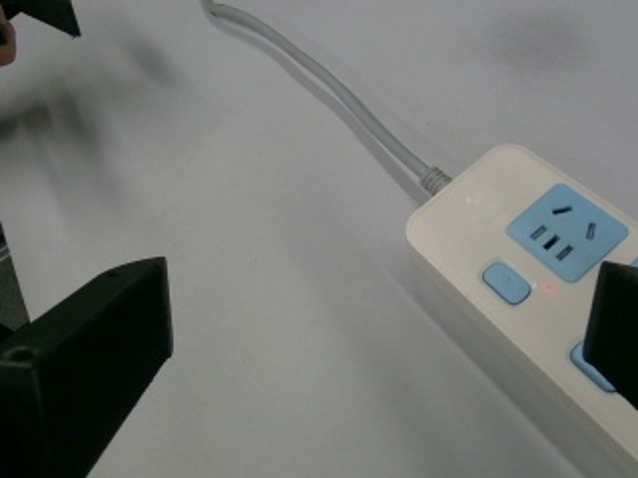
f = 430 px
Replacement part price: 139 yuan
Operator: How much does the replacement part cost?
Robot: The replacement part costs 139 yuan.
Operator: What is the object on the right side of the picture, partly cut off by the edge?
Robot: It is a white power strip with blue sockets and switches.
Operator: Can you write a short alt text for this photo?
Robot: A white and blue power strip with a grey cord lies on a pale surface, seen between two black gripper fingers.
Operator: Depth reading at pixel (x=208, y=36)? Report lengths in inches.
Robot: 13.8 inches
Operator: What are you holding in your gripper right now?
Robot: Nothing; my gripper fingers are open with no object between them.
